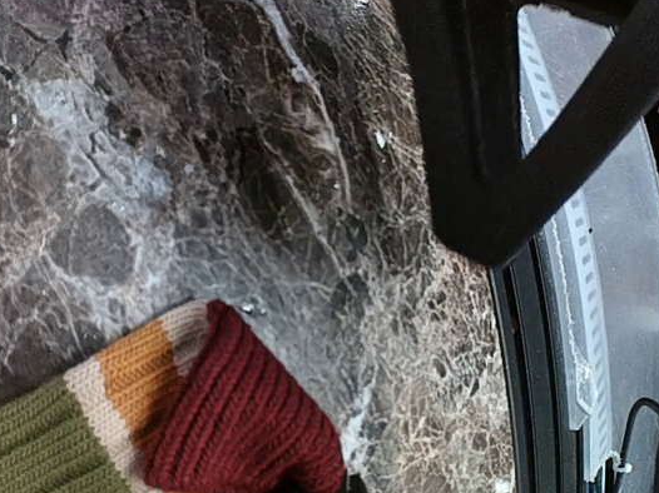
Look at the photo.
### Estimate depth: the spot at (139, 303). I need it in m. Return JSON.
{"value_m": 0.080}

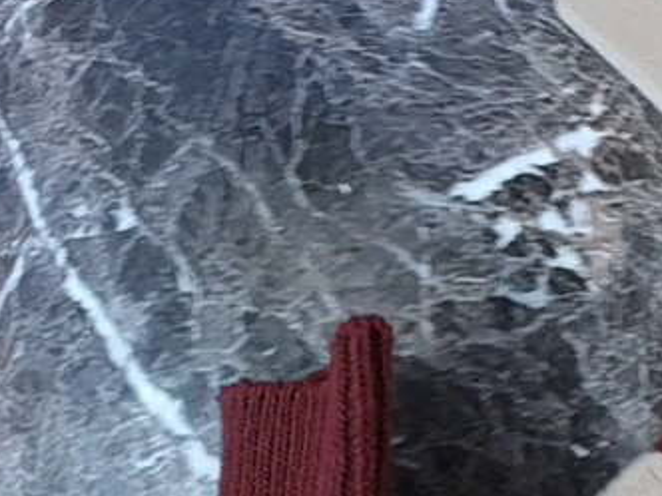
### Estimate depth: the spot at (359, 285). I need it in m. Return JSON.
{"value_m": 0.162}

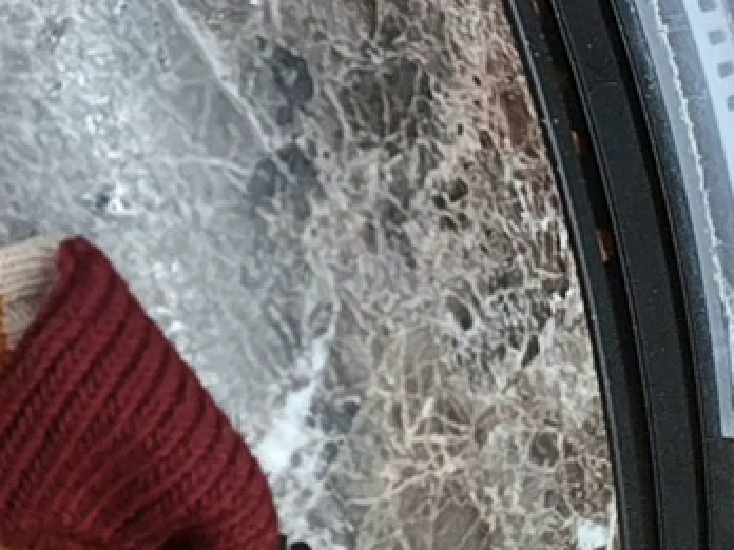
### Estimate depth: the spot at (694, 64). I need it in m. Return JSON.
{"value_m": 0.200}

